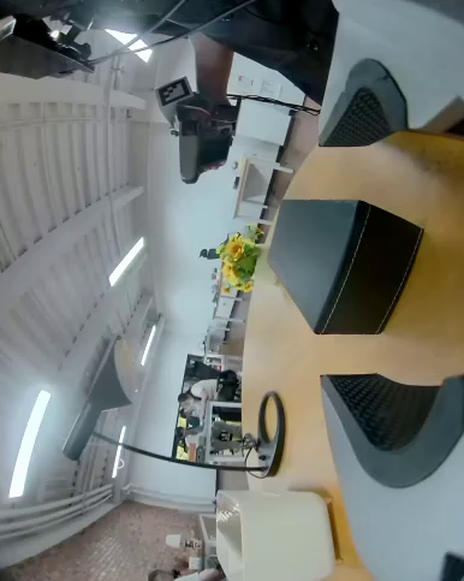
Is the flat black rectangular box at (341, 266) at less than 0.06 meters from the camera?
No.
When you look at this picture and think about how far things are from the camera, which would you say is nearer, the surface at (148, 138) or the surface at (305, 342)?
The surface at (305, 342).
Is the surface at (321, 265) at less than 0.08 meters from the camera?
No.
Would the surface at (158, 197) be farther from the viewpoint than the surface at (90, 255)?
Yes.
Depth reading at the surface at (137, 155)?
2.7 meters.
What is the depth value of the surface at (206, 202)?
3.3 meters.
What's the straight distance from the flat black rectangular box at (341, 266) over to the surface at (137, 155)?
4.1 meters.
